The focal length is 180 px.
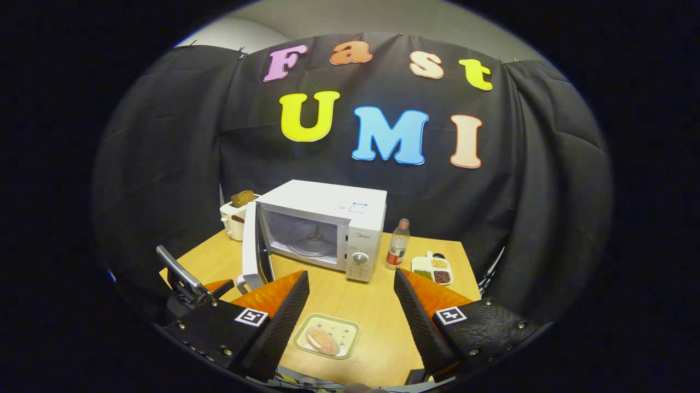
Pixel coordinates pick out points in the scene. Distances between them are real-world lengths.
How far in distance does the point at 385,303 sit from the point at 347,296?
11.2cm

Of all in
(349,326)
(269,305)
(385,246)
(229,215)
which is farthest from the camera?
(385,246)

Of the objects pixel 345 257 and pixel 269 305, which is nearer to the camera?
pixel 269 305

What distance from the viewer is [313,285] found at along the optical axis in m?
0.464

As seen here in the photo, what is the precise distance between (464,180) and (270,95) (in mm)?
1124

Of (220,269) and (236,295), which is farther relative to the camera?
(220,269)

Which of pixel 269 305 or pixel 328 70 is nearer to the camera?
pixel 269 305

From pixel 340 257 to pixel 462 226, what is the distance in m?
0.643

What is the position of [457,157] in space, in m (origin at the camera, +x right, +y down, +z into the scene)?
(0.491, -0.226, 0.678)

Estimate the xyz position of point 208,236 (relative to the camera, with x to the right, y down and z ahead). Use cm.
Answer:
(-88.3, 25.0, 79.6)

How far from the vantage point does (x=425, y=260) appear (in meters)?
0.572

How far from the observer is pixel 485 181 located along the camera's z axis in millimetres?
656

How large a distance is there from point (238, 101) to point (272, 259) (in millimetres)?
976

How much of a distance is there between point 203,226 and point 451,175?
1.407 meters

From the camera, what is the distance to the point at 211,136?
69.2 centimetres

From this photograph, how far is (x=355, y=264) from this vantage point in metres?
0.459

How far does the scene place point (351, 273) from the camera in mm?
483

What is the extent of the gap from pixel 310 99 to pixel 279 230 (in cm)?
72.1

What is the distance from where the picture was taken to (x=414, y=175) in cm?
75.9

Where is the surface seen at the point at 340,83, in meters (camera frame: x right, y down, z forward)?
(-0.052, -0.662, 0.683)

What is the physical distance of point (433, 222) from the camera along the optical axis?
2.594ft

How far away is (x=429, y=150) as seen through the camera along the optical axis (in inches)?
27.86

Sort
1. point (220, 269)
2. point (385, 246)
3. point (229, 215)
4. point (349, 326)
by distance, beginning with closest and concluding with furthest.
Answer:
point (349, 326)
point (220, 269)
point (229, 215)
point (385, 246)
